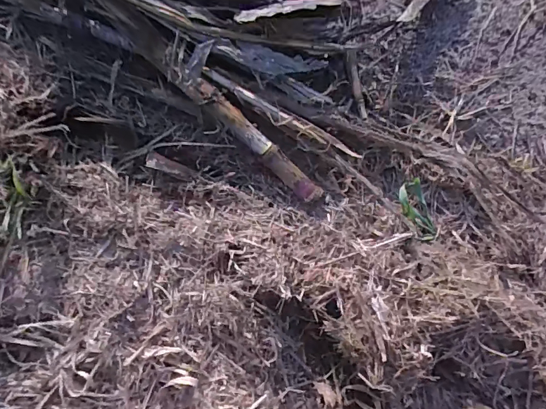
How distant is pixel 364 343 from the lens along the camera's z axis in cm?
55.7

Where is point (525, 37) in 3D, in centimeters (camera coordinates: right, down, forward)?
(36.1, -23.9, 60.9)

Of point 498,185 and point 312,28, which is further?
point 498,185

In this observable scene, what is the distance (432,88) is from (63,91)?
0.506m

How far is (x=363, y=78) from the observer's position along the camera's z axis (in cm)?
60.2

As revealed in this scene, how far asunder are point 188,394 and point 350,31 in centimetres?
52.5

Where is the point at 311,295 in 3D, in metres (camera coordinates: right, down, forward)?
(0.053, 0.124, 0.579)

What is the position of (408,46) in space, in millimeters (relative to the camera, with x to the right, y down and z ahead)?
(191, -224, 603)

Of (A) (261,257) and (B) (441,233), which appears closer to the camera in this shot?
(A) (261,257)

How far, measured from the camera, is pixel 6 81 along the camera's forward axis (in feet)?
1.766

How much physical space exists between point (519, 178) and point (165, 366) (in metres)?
0.562

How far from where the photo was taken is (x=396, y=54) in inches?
23.68

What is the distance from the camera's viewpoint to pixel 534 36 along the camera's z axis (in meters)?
0.608

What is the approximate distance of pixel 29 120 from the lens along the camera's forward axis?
1.775ft

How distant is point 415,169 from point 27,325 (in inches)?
22.16

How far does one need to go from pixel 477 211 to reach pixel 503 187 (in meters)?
0.054

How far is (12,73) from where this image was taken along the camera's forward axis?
0.545 meters

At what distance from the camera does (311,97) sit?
0.575 meters

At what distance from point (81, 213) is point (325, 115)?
0.348 m

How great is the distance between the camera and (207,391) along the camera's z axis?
0.569 metres

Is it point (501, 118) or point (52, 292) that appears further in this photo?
point (501, 118)
